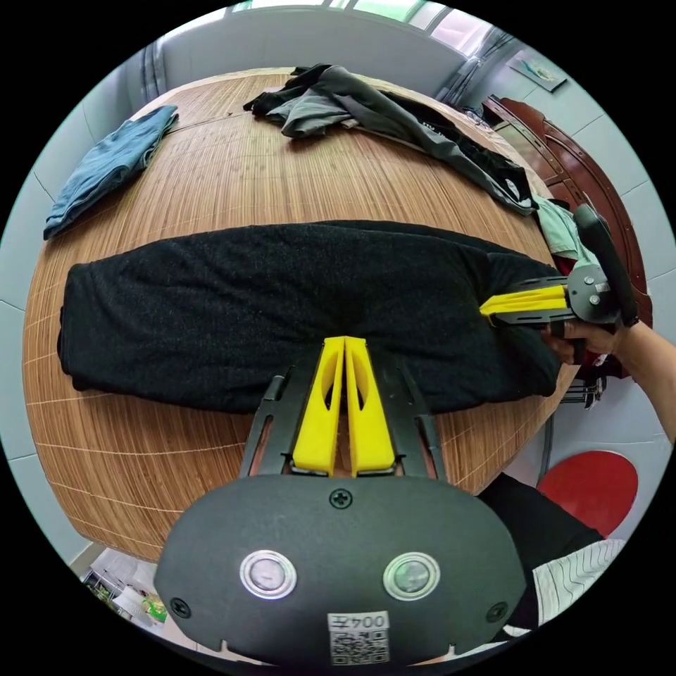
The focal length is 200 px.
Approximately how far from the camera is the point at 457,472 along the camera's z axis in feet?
0.717

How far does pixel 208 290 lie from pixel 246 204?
0.144 metres

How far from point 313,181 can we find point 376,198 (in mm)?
101

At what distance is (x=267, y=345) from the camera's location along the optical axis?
172 mm

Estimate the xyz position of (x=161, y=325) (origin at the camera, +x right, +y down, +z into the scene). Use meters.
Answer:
(-0.160, -0.016, 0.135)

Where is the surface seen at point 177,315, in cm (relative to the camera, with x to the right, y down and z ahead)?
(-14.7, -2.6, 14.3)

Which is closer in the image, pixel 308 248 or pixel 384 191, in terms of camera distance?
pixel 308 248

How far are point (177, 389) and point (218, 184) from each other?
0.290 metres

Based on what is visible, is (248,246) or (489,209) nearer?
(248,246)

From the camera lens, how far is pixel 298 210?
0.744 ft

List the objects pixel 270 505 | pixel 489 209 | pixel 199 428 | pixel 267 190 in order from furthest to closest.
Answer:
pixel 489 209 > pixel 267 190 > pixel 199 428 > pixel 270 505

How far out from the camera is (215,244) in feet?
0.537

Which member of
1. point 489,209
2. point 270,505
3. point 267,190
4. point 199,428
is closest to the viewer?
point 270,505

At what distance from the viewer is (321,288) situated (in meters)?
0.189

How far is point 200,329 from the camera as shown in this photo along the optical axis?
0.154 metres

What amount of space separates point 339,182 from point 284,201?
9.8 centimetres

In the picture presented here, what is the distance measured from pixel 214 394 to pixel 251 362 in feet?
0.141

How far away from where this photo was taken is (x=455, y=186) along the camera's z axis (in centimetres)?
33.4

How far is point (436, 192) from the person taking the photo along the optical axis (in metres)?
0.306

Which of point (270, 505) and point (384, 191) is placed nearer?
point (270, 505)

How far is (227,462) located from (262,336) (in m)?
0.140

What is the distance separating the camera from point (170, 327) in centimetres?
13.8

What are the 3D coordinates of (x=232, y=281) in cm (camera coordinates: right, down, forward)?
(-10.4, -6.1, 17.1)
